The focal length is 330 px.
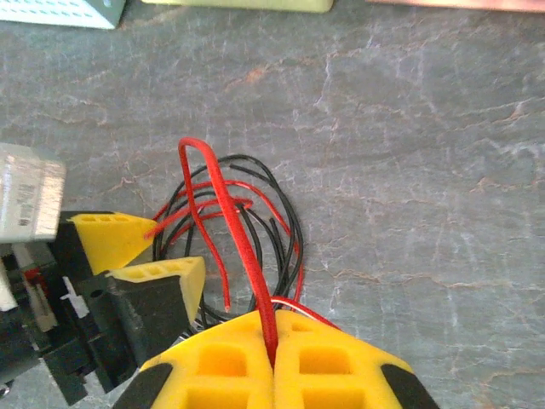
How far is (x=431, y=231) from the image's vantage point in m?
0.226

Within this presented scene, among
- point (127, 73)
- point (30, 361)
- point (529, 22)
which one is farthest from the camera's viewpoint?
point (127, 73)

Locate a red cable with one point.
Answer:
(230, 223)

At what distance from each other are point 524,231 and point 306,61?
7.84 inches

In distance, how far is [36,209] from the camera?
0.525 ft

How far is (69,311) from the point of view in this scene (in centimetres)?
18.3

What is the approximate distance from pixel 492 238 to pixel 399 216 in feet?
0.193

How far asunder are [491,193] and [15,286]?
28.6 centimetres

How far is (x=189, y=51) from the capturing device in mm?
305

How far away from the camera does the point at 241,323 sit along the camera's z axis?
8.2 centimetres

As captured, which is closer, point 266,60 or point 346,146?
point 346,146

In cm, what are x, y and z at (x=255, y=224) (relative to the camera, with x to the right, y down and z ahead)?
(-1.6, 1.8, 26.2)

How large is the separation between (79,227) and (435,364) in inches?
10.09

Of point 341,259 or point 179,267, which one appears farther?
point 341,259

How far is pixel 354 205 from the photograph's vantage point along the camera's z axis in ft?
0.796

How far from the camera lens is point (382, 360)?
65 mm

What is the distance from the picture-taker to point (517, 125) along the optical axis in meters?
0.222

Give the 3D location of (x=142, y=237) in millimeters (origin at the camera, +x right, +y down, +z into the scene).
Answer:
(-106, 28, 265)
